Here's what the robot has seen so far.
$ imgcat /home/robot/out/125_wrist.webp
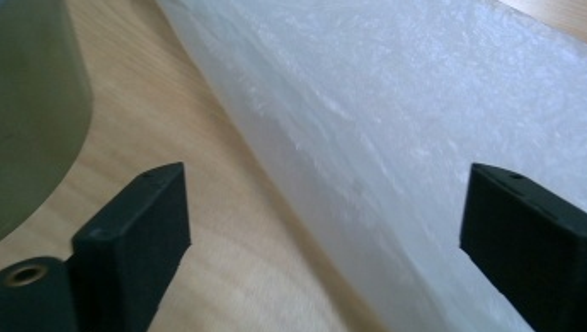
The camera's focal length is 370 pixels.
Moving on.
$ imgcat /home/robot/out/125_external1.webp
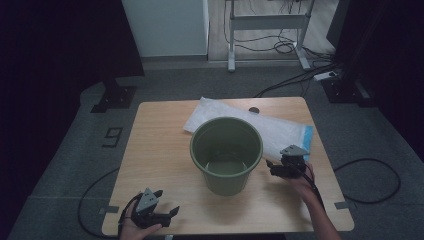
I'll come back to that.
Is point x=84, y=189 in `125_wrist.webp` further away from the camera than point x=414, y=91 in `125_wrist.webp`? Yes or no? No.
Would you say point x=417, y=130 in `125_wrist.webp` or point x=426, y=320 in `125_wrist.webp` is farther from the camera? point x=417, y=130 in `125_wrist.webp`
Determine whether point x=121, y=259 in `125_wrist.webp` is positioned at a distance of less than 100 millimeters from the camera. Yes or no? Yes.
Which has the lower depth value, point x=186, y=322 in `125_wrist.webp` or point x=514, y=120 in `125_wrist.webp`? point x=186, y=322 in `125_wrist.webp`
